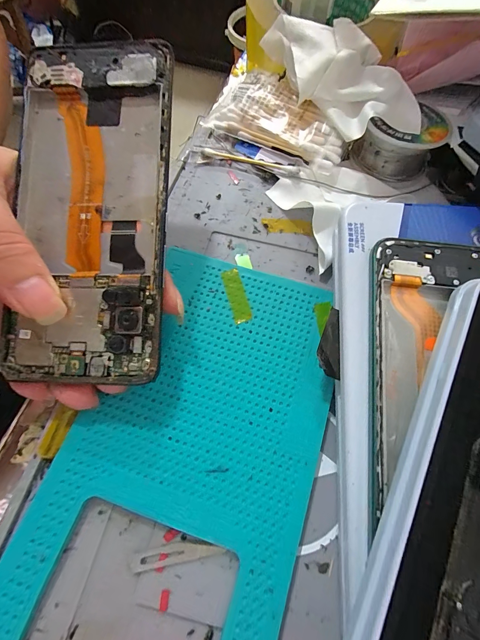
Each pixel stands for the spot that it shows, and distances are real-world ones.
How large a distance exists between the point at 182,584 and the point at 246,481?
0.143 feet

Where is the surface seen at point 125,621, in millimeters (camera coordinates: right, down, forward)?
(-43, 114, 133)

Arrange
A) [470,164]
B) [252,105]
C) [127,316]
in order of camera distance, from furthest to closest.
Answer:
[252,105]
[470,164]
[127,316]

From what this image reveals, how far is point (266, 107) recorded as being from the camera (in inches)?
7.05

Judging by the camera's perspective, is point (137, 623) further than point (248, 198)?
No

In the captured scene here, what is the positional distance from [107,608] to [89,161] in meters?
0.190

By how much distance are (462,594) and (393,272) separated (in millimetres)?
106

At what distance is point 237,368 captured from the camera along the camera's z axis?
14.9 centimetres

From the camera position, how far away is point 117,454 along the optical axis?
143 millimetres

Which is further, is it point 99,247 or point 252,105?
point 252,105

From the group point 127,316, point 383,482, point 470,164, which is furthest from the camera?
point 470,164

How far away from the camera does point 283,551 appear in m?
0.129

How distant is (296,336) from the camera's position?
0.151 metres

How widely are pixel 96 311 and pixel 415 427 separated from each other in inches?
5.36

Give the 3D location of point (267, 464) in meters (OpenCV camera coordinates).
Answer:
(0.014, 0.063, 0.138)

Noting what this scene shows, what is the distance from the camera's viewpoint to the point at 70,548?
0.139 metres

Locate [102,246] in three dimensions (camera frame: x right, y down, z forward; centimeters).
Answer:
(-6.3, -3.7, 13.5)

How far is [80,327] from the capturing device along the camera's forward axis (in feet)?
0.440

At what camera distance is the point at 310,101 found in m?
0.168

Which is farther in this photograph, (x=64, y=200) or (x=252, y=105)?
(x=252, y=105)

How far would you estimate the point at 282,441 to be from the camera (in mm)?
140

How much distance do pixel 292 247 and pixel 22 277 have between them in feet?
0.441

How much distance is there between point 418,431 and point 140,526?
0.122 m
